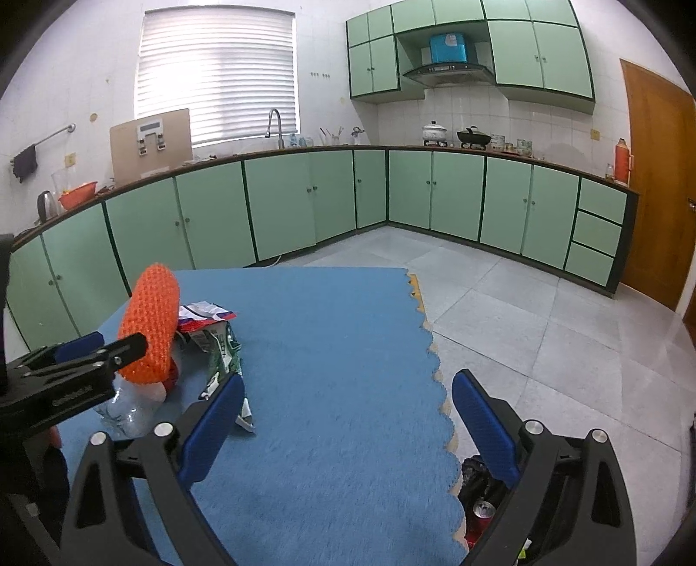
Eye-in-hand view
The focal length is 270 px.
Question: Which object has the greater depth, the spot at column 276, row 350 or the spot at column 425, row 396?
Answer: the spot at column 276, row 350

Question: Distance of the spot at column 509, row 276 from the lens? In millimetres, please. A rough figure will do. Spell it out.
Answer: one thousand five hundred four millimetres

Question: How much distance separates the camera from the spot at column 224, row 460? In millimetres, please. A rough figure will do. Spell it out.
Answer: one hundred sixty-seven millimetres

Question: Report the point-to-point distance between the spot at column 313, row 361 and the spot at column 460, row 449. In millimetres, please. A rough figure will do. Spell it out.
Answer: six hundred fourteen millimetres

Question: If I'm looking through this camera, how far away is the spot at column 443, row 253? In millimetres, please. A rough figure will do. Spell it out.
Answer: one thousand eight hundred sixty-one millimetres

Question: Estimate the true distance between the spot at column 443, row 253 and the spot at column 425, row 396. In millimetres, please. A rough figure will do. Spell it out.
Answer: one thousand eight hundred ten millimetres

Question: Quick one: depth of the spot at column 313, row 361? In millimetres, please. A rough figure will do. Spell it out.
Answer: two hundred sixty-six millimetres

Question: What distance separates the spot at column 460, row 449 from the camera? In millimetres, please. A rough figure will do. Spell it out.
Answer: six hundred fourteen millimetres

